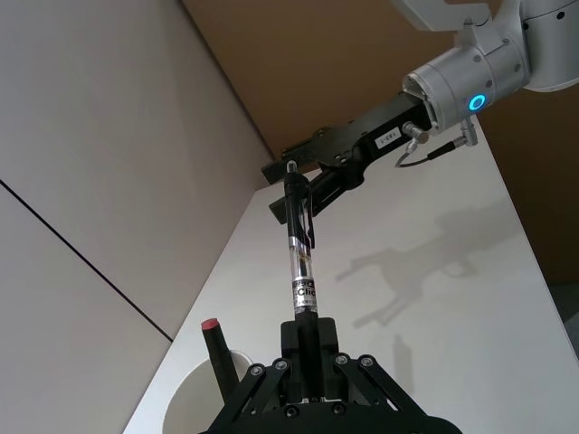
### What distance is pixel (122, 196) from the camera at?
about 53.4 cm

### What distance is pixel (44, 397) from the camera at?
about 39.1 cm

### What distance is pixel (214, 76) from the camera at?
about 78.9 cm

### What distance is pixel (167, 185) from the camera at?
about 61.5 cm

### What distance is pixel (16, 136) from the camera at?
about 42.9 cm

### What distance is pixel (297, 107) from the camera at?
about 77.8 cm

